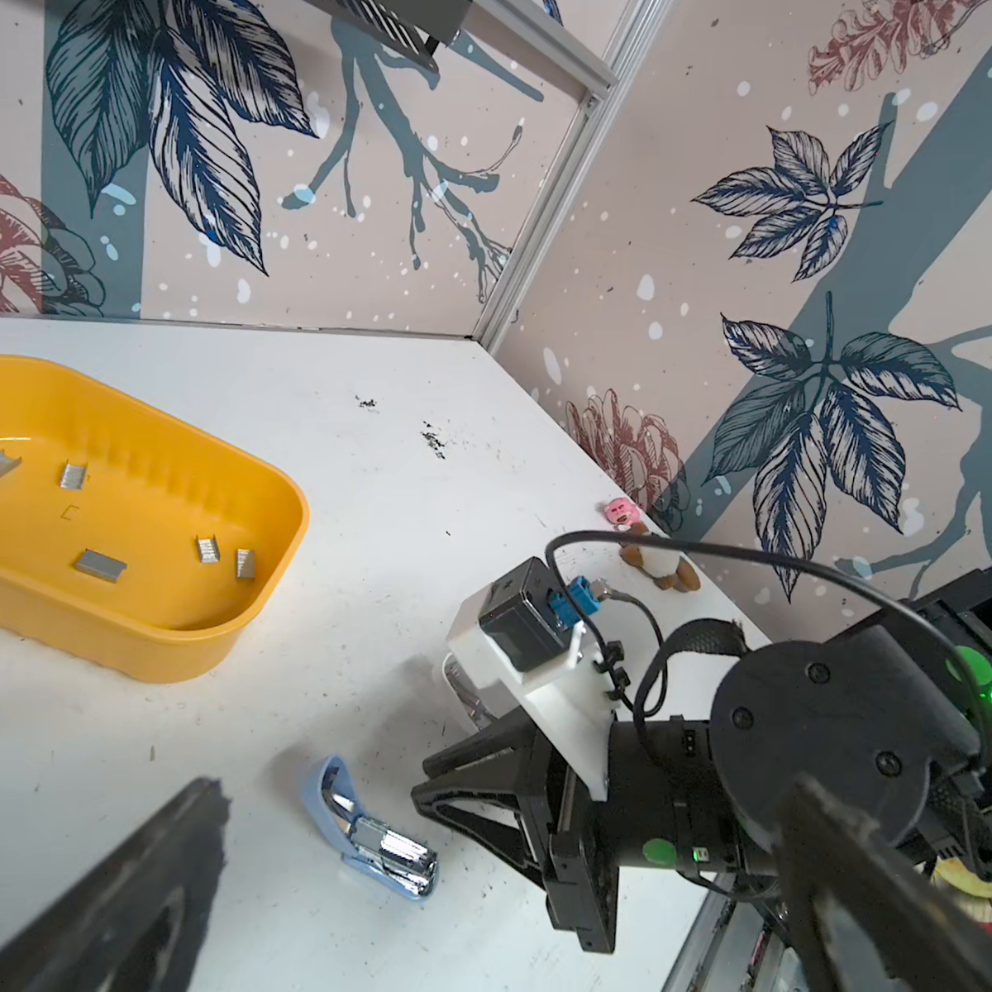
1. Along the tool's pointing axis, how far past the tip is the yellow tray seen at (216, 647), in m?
Still 0.199 meters.
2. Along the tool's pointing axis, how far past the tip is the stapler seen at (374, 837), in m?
Still 0.147 meters.
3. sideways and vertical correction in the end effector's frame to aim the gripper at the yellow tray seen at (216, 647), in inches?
Go 6.5 inches left and 5.7 inches down.
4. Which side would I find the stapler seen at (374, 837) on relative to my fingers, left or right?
I'd say left.
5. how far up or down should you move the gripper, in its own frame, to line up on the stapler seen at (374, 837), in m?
You'd move 0.235 meters down.
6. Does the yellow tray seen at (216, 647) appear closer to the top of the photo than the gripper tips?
Yes.
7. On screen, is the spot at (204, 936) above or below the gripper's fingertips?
The spot at (204, 936) appears below the gripper's fingertips in the picture.
